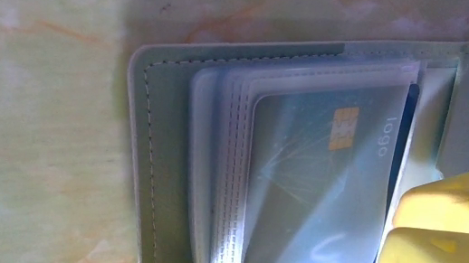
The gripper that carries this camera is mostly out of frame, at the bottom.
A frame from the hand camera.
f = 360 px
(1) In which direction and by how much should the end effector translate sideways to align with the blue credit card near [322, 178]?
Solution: Right by 2.7cm.
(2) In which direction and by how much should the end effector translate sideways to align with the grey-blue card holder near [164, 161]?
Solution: Left by 1.3cm.
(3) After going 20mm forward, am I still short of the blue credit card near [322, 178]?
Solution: No.
